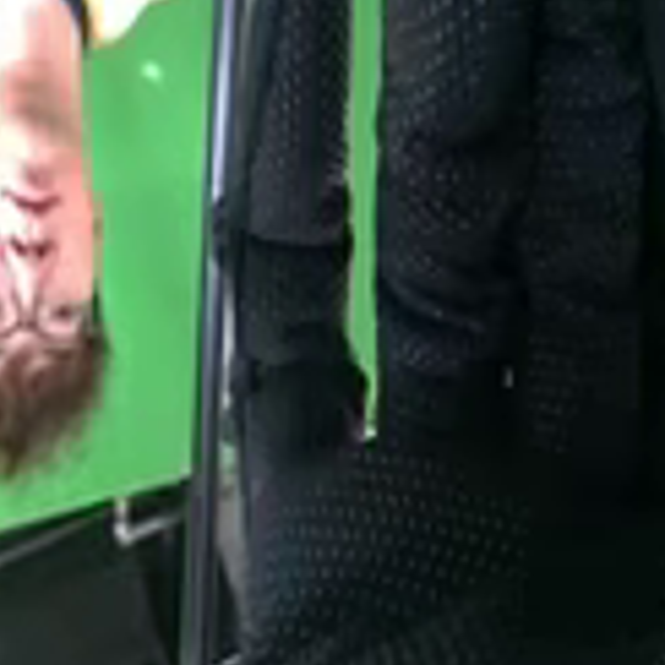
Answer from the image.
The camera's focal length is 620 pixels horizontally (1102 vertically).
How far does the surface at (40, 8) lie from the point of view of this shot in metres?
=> The range from the camera to the surface at (40, 8) is 0.79 m.
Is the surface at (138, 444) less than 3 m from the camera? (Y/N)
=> Y
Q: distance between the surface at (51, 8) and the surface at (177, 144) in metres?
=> The 3D distance between the surface at (51, 8) and the surface at (177, 144) comes to 0.64 m.
